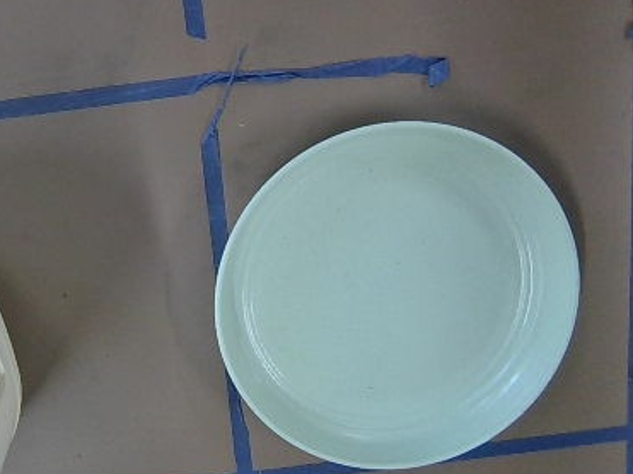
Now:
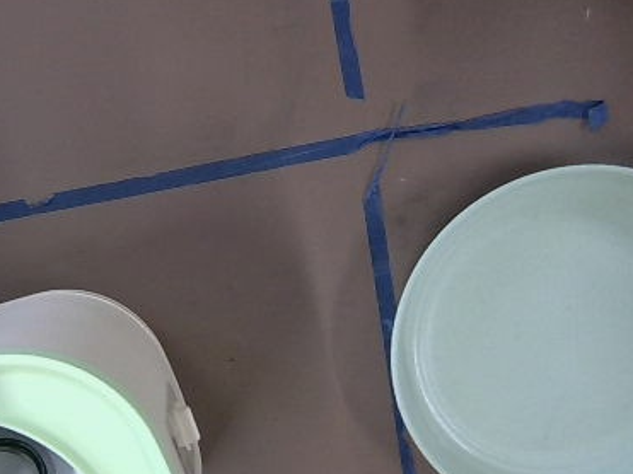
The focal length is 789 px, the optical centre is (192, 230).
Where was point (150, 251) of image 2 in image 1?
out of view
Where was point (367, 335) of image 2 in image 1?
[200, 278]
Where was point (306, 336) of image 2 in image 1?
[139, 276]
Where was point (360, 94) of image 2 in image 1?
[202, 34]
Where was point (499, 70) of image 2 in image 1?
[342, 19]
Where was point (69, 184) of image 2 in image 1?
out of view
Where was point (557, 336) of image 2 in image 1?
[383, 290]
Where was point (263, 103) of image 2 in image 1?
[102, 36]
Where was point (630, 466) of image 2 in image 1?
[446, 419]
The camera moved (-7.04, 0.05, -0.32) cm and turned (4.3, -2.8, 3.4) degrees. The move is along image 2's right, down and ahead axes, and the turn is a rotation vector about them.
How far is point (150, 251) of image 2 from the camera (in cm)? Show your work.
Match in image 1: out of view, so can't triangulate
Depth ≈ 44.4 cm
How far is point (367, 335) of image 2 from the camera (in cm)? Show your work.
Match in image 1: (200, 278)
Lens distortion: small
Corrected for the turn = (200, 278) rotated by (-4.3, 2.8, -3.4) degrees = (243, 336)
Shift in x = 243 - 367 = -124 px
Pixels from centre = 243 - 192 = 51 px
Depth = (focal length × move right - pixels from centre × move ahead) / shift = (789 × (-7.04) - 51 × (-0.32)) / (-124) = (-5554.56 - (-16.32)) / (-124) = -5538.24 / (-124) = 44.7 cm
